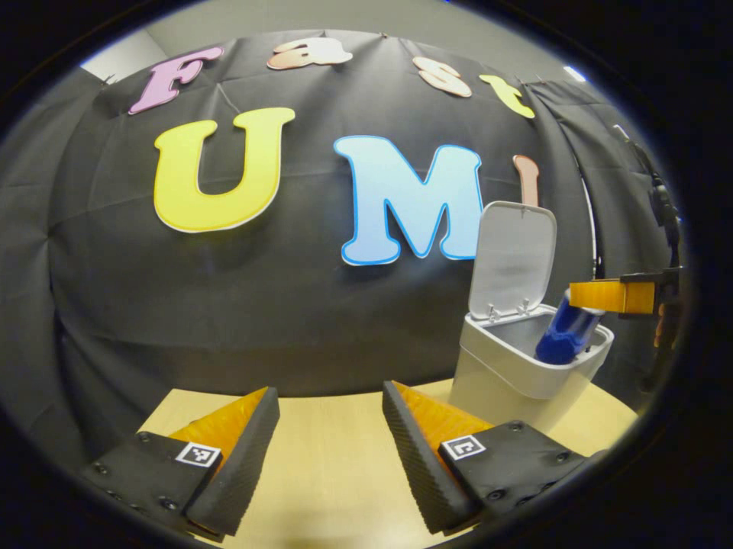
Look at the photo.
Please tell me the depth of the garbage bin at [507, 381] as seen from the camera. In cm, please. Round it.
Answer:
~24 centimeters.
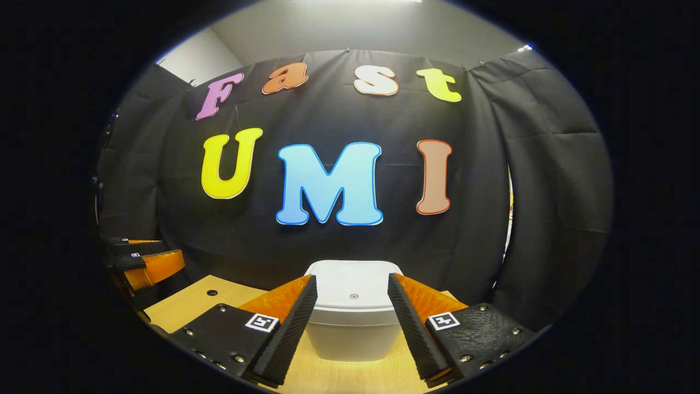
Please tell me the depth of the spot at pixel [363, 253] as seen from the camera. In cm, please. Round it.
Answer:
~56 centimeters.
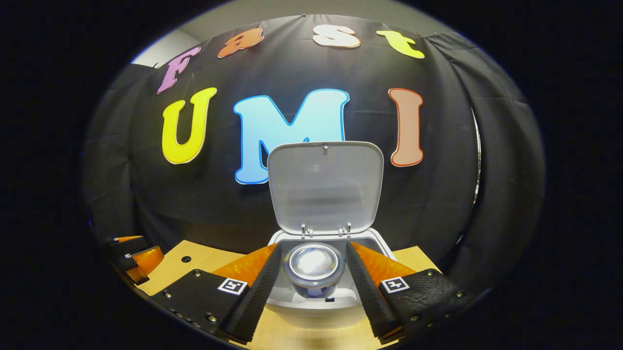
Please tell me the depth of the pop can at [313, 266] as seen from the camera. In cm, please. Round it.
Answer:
~11 centimeters.
